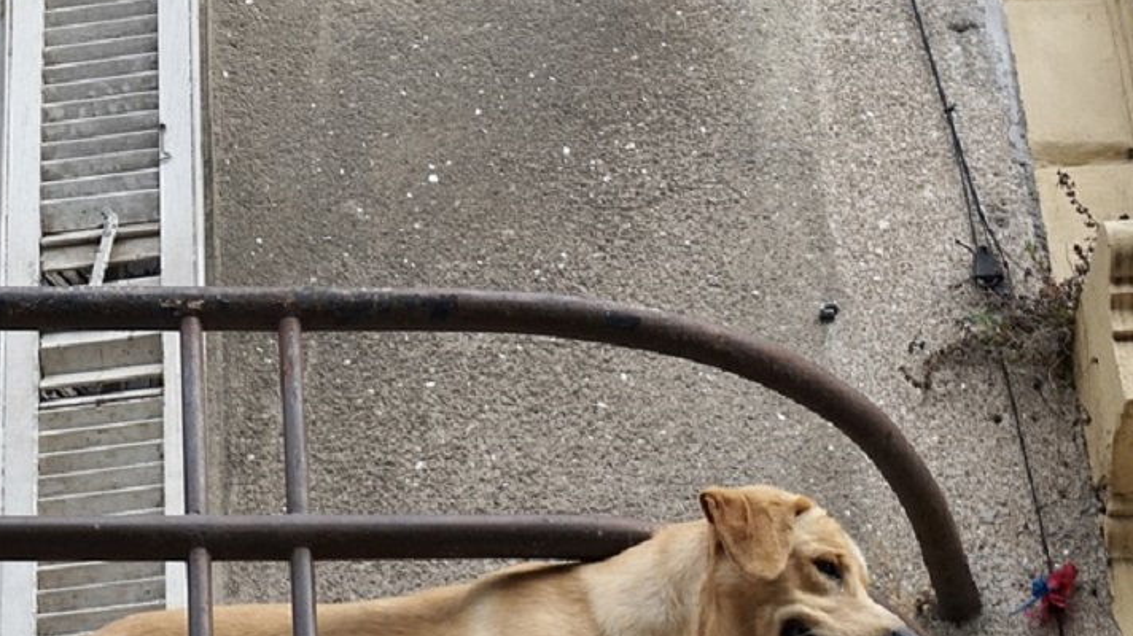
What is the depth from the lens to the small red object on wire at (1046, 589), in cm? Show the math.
Edge pixels: (1066, 561), (1041, 624)
Actual span across the view ≈ 14.4 cm
Span in pixels = √((1066 − 1041)² + (624 − 561)²) = 68 px
Focal length ≈ 3080 px
Distance = focal length × actual span ÷ span in pixels = 3080 × 14.4 ÷ 68 = 652.2 cm
